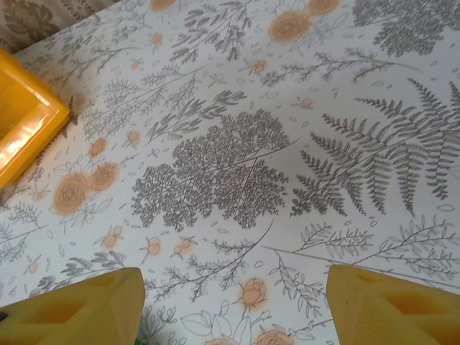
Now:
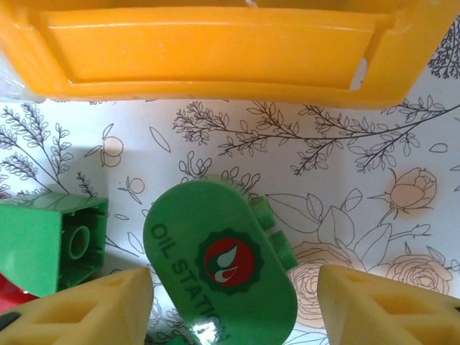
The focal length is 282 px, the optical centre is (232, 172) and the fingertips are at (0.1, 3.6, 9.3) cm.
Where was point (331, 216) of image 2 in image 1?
[216, 321]
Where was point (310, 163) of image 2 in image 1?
[198, 293]
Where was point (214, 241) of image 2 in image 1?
out of view
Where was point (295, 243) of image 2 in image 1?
[201, 344]
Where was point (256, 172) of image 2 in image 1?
[173, 306]
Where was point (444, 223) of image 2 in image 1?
[277, 306]
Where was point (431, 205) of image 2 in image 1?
[266, 297]
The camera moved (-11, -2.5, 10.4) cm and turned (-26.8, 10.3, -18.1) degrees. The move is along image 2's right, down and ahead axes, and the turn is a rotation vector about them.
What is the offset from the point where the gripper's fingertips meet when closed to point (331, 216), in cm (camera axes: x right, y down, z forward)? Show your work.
In image 1: (216, 321)
Lens distortion: small
With the camera's turn undone = (216, 321) rotated by (26.8, -10.3, 18.1) degrees = (146, 163)
Parallax in x = 146 - 331 = -185 px
Pixels from centre = 146 - 232 = -86 px
Depth = (focal length × move right - pixels from centre × move ahead) / parallax = (282 × (-11) - (-86) × 10.4) / (-185) = (-3102 - (-894.4)) / (-185) = -2207.6 / (-185) = 11.9 cm
Right of the camera = (x - centre x) × depth / focal length = (331 - 232) × 11.9 / 282 = 4.2 cm
Down from the camera = (y - centre y) × depth / focal length = (216 - 172) × 11.9 / 282 = 1.9 cm
From the fingertips = (right, down, depth) - fingertips = (4.2, 1.9, 11.9) - (0.1, 3.6, 9.3) = (4.1, -1.7, 2.6) cm
Between the fingers? no
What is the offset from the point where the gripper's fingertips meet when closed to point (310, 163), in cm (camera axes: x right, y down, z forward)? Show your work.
In image 1: (198, 293)
Lens distortion: small
With the camera's turn undone = (198, 293) rotated by (26.8, -10.3, 18.1) degrees = (134, 134)
Parallax in x = 134 - 310 = -176 px
Pixels from centre = 134 - 232 = -98 px
Depth = (focal length × move right - pixels from centre × move ahead) / parallax = (282 × (-11) - (-98) × 10.4) / (-176) = (-3102 - (-1019.2)) / (-176) = -2082.8 / (-176) = 11.8 cm
Right of the camera = (x - centre x) × depth / focal length = (310 - 232) × 11.8 / 282 = 3.3 cm
Down from the camera = (y - centre y) × depth / focal length = (163 - 172) × 11.8 / 282 = -0.4 cm
From the fingertips = (right, down, depth) - fingertips = (3.3, -0.4, 11.8) - (0.1, 3.6, 9.3) = (3.2, -4.0, 2.5) cm
Between the fingers? no
